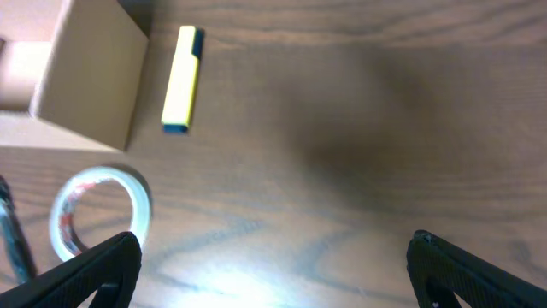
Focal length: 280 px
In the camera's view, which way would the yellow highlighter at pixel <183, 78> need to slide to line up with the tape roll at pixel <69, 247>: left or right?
left
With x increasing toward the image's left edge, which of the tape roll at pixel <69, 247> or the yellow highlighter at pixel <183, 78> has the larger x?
the tape roll
